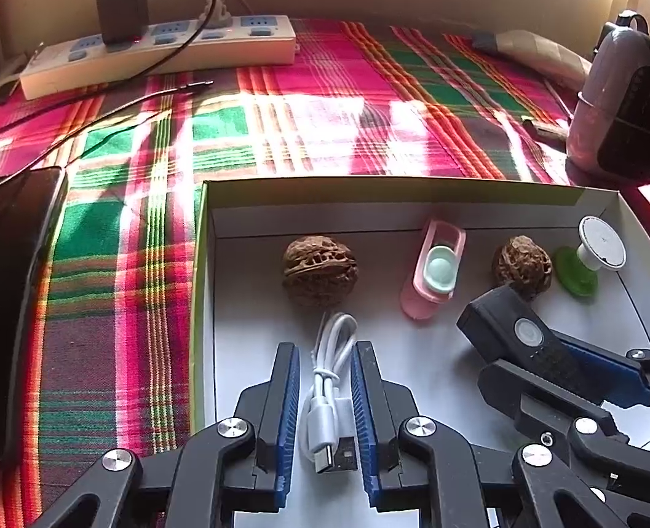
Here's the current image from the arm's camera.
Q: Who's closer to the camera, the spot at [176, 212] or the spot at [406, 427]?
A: the spot at [406, 427]
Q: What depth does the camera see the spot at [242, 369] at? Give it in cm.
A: roughly 13.4 centimetres
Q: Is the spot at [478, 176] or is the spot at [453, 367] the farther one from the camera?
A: the spot at [478, 176]
